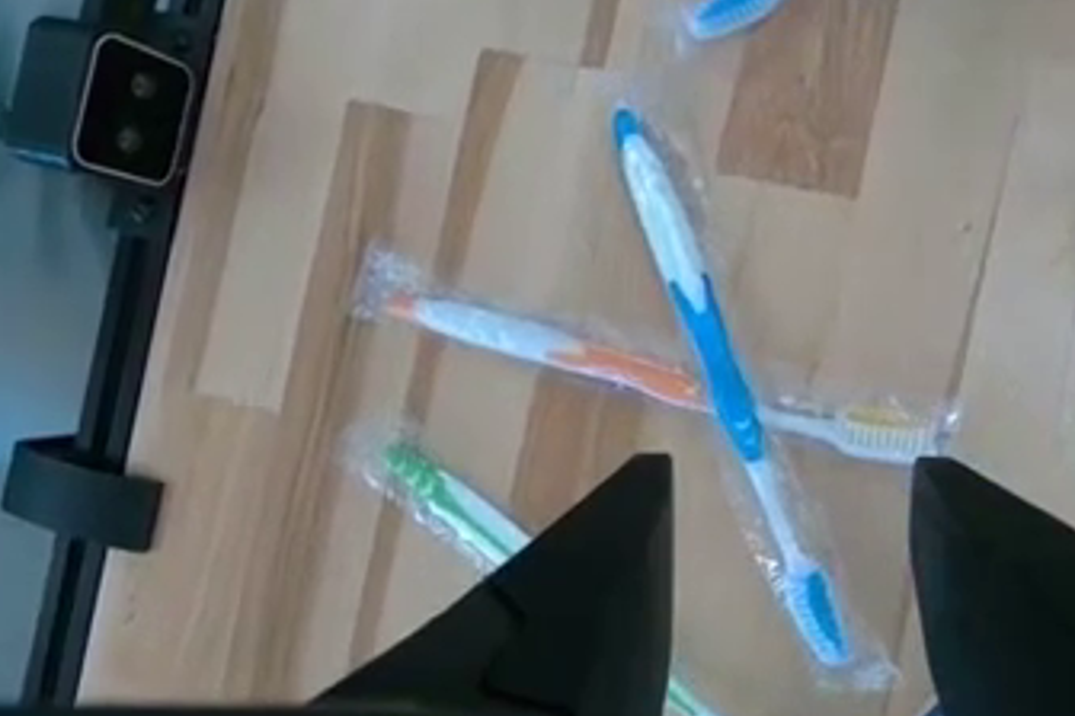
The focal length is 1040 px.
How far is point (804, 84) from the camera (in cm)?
33.4
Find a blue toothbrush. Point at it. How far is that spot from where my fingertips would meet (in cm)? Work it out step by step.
Where the fingertips would meet: pixel (794, 497), depth ≈ 10.9 cm
Blue toothbrush: pixel (663, 215), depth ≈ 32.9 cm
Ahead = object depth - fingertip depth = 32.9 - 10.9 = 22.0 cm
Right of the fingertips ≈ -2.0 cm
Down from the fingertips ≈ -5.2 cm
Distance = √(ahead² + right² + down²) = √(22.0² + (-2.0)² + (-5.2)²) = 22.7 cm
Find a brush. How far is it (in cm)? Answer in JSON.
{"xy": [455, 509], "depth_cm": 34.4}
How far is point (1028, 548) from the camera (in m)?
0.08
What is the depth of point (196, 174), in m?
0.37
